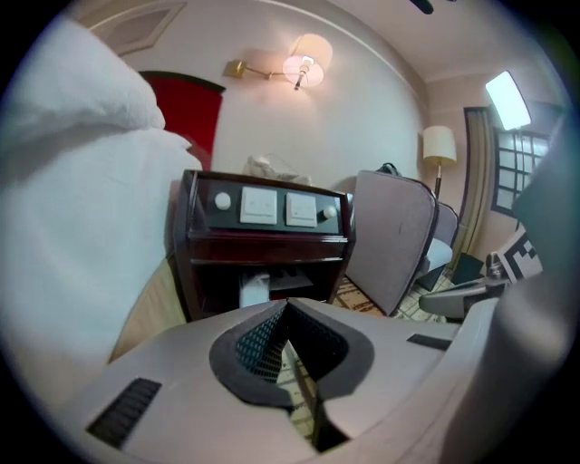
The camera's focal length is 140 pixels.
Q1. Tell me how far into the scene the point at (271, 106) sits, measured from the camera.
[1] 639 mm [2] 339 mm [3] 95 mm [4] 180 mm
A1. [1]

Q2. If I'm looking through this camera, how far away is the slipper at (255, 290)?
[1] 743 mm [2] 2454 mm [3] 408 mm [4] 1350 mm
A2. [3]

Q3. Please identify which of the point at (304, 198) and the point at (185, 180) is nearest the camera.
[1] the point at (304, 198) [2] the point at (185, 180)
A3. [2]

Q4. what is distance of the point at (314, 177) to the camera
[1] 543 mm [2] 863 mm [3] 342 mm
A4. [2]

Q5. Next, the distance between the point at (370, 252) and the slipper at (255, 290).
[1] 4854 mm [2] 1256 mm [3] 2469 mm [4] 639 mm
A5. [4]

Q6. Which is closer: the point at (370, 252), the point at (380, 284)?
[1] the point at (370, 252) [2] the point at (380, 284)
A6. [2]

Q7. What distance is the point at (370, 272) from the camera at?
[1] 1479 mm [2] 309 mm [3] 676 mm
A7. [3]

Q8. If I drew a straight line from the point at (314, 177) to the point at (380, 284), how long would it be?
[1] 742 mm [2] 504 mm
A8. [1]

